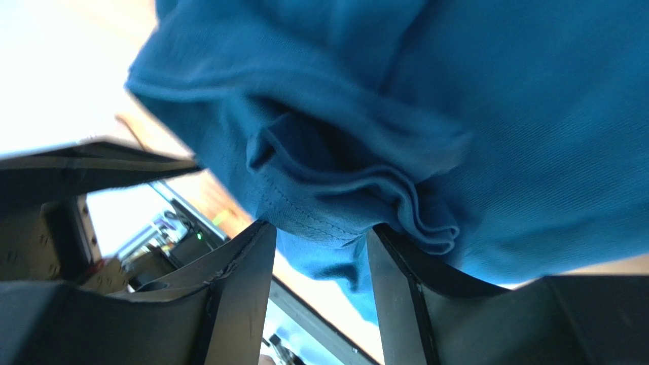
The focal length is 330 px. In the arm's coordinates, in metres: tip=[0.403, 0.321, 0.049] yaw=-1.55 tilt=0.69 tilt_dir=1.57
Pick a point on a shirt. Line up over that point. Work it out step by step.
Shirt: at (495, 114)
Where the gripper would land: (318, 219)
Gap right in the picture: about 0.045 m
Gap up in the picture: about 0.063 m
Picture right, in the arm's axes = (cos(yaw), sin(yaw)) = (cos(-1.55), sin(-1.55)) = (0.021, -1.000)
Picture up, in the arm's axes = (-sin(yaw), cos(yaw)) = (1.000, 0.021)
Move = gap right * picture right + gap up * picture up = 0.045 * (0.021, -1.000) + 0.063 * (1.000, 0.021) = (0.064, -0.044) m
New position = tip + move = (0.403, 0.321) + (0.064, -0.044) = (0.467, 0.277) m
Length of the move = sqrt(0.064^2 + (-0.044)^2) = 0.078 m
Lined up before the move (within 0.02 m)? 0.078 >= 0.02, so no
